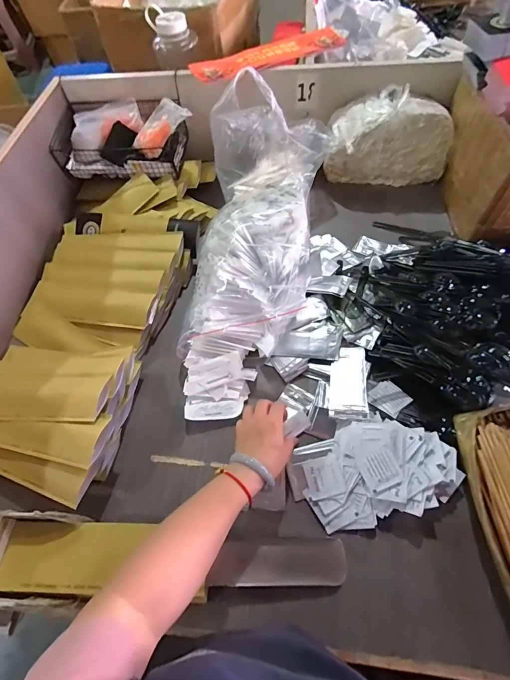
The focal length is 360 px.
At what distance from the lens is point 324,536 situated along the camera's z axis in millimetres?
486

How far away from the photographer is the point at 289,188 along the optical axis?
2.165ft

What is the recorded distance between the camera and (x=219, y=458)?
54.9 centimetres

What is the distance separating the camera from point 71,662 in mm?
266

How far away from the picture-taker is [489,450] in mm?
476

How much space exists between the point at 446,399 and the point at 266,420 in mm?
275

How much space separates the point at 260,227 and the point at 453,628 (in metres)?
0.635

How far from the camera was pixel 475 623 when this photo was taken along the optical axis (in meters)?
0.435

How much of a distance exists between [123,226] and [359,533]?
70.2 centimetres

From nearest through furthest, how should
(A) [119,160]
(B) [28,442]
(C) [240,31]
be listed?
(B) [28,442], (A) [119,160], (C) [240,31]

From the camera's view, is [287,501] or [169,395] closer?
[287,501]

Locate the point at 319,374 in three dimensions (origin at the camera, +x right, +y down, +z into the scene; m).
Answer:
(0.109, 0.058, 0.599)

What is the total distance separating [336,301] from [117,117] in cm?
62.9

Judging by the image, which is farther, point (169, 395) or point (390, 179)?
point (390, 179)

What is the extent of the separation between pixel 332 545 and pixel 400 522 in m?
0.098

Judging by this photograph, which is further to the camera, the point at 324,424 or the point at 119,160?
the point at 119,160

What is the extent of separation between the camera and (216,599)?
0.455m

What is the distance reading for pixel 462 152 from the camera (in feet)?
2.290

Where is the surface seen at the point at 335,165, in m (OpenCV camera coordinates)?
(0.184, -0.402, 0.820)

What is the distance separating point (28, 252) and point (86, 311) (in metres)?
0.182

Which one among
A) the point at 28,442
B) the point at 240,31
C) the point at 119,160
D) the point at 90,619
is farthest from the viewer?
the point at 240,31

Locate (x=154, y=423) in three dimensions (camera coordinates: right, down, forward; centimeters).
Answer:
(-16.5, 13.7, 58.6)

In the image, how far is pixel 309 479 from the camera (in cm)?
51.2
